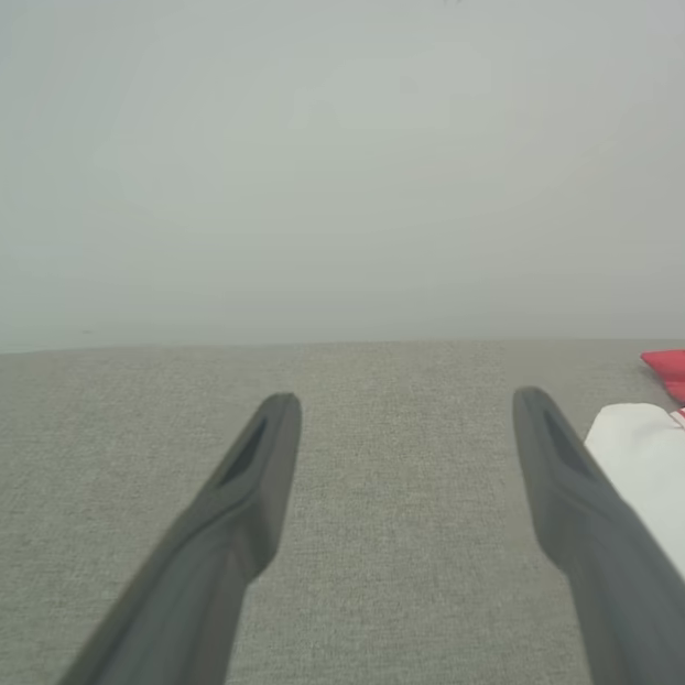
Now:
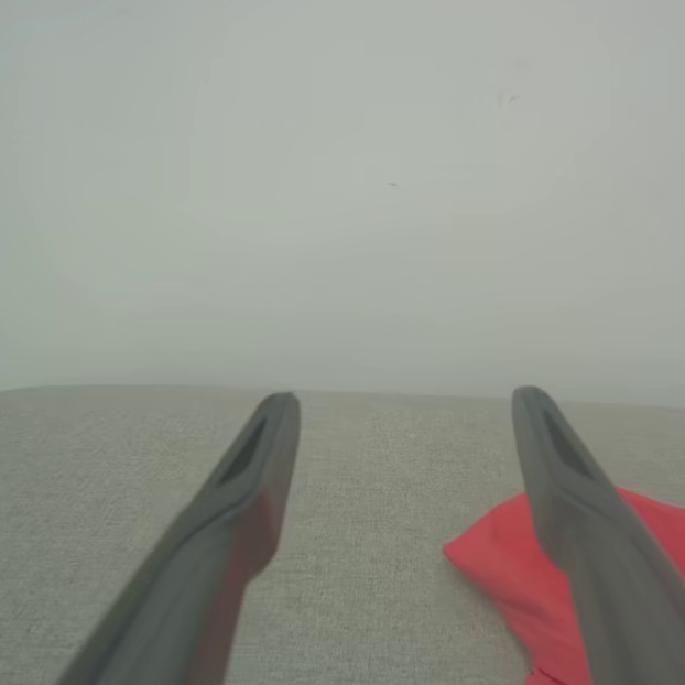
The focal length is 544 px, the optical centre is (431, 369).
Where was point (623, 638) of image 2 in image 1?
on the gripper
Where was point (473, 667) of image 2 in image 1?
[435, 649]
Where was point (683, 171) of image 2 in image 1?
[652, 78]
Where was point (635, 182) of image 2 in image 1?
[601, 92]
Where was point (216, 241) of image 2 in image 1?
[135, 182]
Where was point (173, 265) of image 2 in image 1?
[89, 213]
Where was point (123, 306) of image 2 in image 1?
[40, 263]
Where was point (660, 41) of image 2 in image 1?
out of view
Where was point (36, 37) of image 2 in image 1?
out of view
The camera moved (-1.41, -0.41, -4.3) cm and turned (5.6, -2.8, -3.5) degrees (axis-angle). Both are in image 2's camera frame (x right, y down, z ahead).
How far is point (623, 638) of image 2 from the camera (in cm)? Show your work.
Same point in image 1: it moves with the camera, so can't triangulate
Depth ≈ 6.2 cm
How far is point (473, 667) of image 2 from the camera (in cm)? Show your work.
Same point in image 1: (435, 649)
Lens distortion: small
Without the rotation = (435, 649) rotated by (-5.6, 2.8, 3.5) degrees = (443, 721)
Disparity in y = 721 − 667 = 54 px
Pixels from centre = 721 − 369 = 352 px
Depth = (focal length × move down − pixels from centre × move ahead) ÷ disparity = (544 × (-0.41) − 352 × (-4.3)) ÷ 54 = (-223.04 − (-1513.6)) ÷ 54 = 1290.56 ÷ 54 = 23.9 cm
